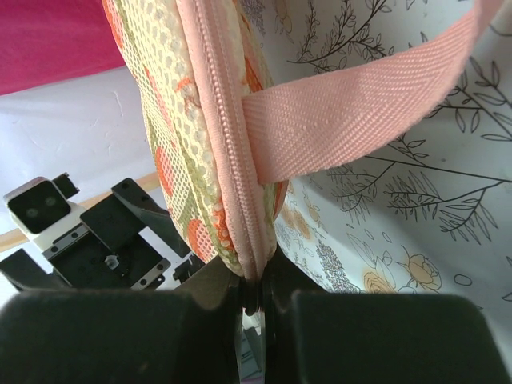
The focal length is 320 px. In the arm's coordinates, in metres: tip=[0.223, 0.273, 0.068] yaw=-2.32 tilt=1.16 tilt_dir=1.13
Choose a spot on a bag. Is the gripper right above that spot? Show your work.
Bag: pixel (257, 132)
Where the gripper would land: (353, 191)
Gap right in the image ≈ -0.001 m
Gap up in the image ≈ 0.080 m
Image right, in the arm's axes = (cos(yaw), sin(yaw)) = (cos(-2.32), sin(-2.32)) = (-0.681, -0.732)
Image up, in the arm's axes = (-sin(yaw), cos(yaw)) = (0.732, -0.681)
Move = gap right · image right + gap up · image up = -0.001 · (-0.681, -0.732) + 0.080 · (0.732, -0.681) = (0.059, -0.054) m
New position = tip + move = (0.223, 0.273) + (0.059, -0.054) = (0.282, 0.219) m
Distance to move = √(0.059² + (-0.054)²) = 0.080 m
Lined up (within 0.02 m)? 0.080 ≥ 0.02, so no
